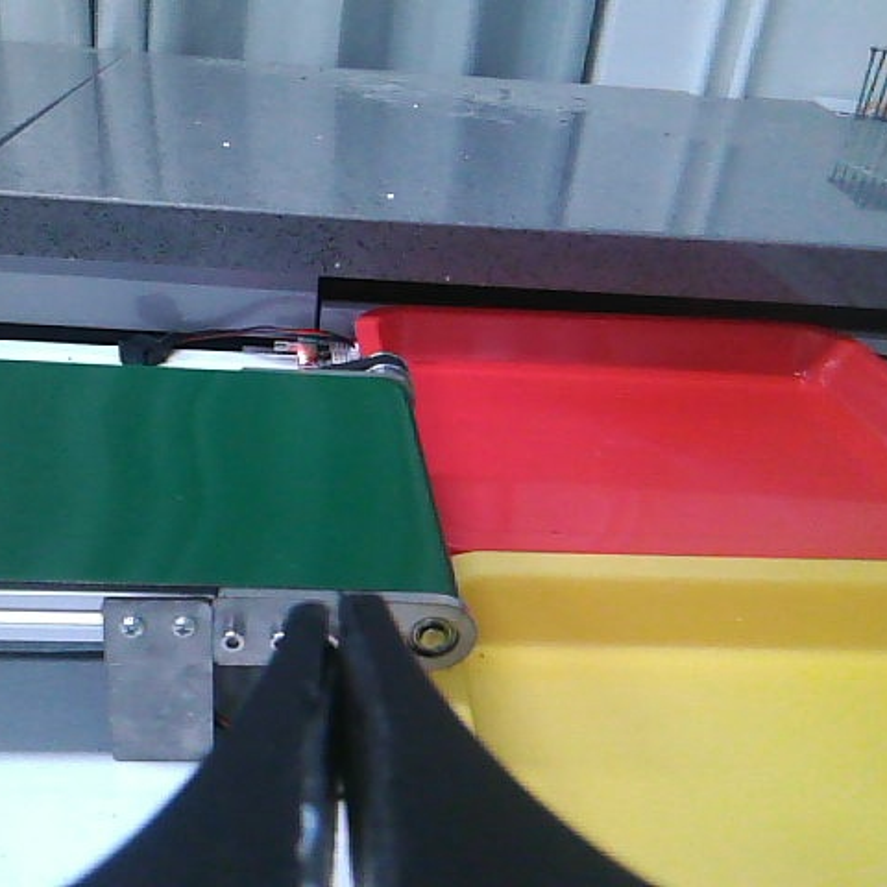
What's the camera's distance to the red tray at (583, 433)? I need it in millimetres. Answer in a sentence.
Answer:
The red tray has a depth from the camera of 529 millimeters.
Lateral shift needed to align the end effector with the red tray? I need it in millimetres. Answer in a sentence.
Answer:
Seen from the wrist camera, the red tray is offset from the fingertips by 147 millimeters to the right.
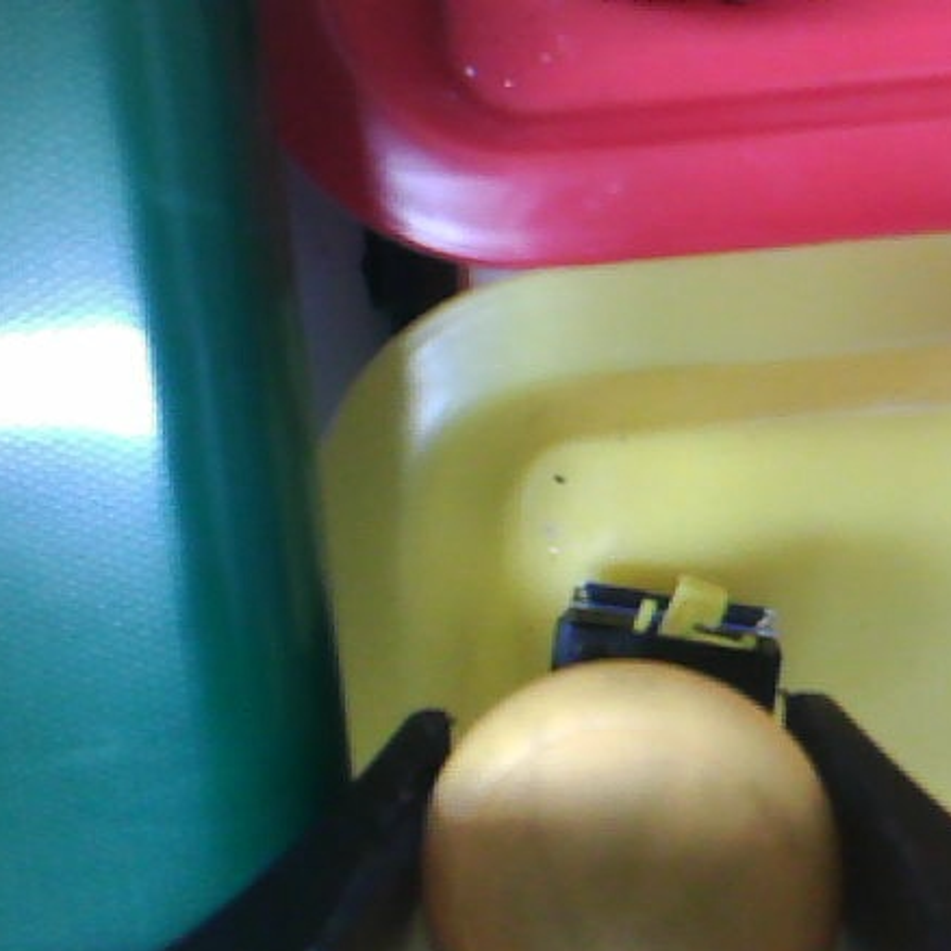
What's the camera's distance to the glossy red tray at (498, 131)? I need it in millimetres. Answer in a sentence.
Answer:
The glossy red tray has a depth from the camera of 150 millimeters.
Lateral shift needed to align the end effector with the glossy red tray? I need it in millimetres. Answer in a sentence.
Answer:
Seen from the wrist camera, the glossy red tray is offset from the fingertips by 17 millimeters to the left.
